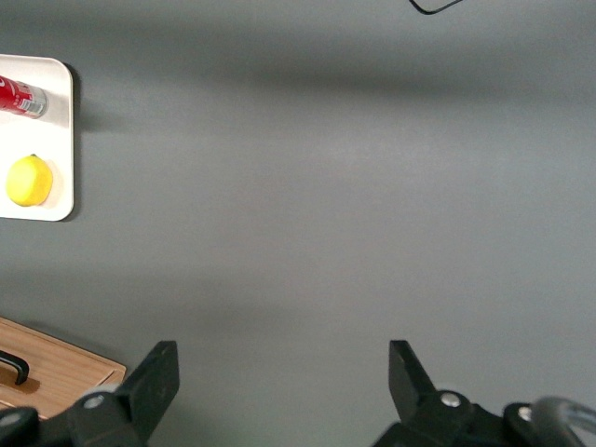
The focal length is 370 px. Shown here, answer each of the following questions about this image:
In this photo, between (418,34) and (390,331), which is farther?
(390,331)

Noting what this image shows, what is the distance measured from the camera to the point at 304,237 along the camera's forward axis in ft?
1.996

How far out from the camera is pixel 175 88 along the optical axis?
0.573 meters

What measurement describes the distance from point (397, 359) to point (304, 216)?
0.478 m

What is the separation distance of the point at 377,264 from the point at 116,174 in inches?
17.53

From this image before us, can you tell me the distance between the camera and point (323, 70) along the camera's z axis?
0.577 m

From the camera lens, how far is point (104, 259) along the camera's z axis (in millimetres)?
605

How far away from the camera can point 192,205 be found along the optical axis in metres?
0.596

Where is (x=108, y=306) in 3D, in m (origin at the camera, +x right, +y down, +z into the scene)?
(-0.323, 0.143, 0.616)

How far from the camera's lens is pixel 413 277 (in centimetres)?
62.1

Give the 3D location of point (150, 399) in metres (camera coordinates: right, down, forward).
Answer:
(-0.048, 0.056, 0.117)

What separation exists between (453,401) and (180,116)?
571mm

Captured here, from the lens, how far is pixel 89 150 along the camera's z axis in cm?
58.2

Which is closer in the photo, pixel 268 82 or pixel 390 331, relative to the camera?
pixel 268 82

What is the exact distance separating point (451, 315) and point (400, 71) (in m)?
0.410

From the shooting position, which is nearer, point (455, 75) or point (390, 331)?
point (455, 75)

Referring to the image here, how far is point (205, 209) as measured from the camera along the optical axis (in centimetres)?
59.7

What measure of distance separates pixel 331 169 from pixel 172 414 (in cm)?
51.8

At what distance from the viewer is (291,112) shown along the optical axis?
58.2cm

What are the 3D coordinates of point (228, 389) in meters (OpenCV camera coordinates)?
(-0.129, 0.291, 0.638)

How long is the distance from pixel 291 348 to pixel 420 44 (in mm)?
535
